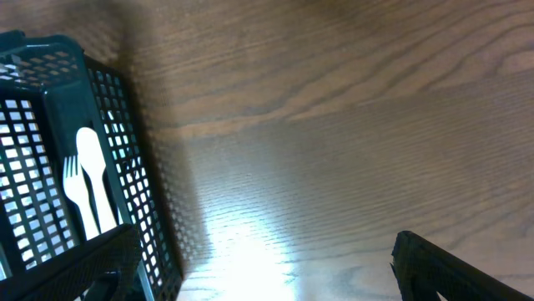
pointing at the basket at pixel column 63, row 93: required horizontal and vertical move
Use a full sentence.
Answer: For the TCP to aim directly at the basket at pixel column 63, row 93, the required in-plane correction is 8.9 inches to the left and 0.1 inches up.
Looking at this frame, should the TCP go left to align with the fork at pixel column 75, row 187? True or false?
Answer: True
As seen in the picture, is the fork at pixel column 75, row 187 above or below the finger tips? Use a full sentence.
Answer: The fork at pixel column 75, row 187 appears above the finger tips in the picture.
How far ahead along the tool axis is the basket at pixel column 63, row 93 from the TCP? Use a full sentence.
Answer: Along the tool axis, the basket at pixel column 63, row 93 sits beyond the tool tip by 8.9 inches.
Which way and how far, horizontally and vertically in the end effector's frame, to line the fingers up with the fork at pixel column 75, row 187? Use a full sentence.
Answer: The in-plane displacement from the gripper axis to the fork at pixel column 75, row 187 amounts to 8.6 inches to the left and 3.8 inches down.
